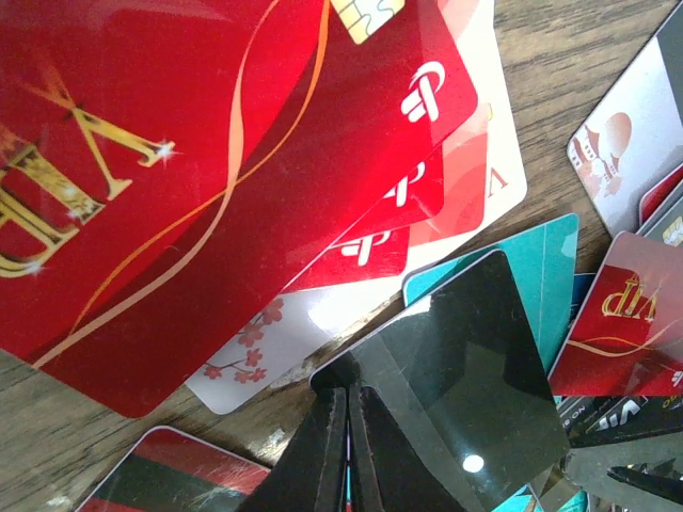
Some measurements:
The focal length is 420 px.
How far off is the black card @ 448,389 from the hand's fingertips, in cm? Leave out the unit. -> 2.7
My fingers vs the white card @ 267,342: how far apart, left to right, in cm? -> 1.6 left
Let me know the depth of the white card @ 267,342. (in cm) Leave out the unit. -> 8.2
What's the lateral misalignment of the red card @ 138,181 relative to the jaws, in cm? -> 3.0 left
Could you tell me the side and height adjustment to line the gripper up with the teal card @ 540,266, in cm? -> 5.0 right and 2.5 up
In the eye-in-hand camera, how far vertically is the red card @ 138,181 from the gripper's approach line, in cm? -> 5.7 up
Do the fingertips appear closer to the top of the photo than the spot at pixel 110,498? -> yes
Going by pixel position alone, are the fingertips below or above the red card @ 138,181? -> below
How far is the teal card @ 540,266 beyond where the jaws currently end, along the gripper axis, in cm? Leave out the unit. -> 2.5
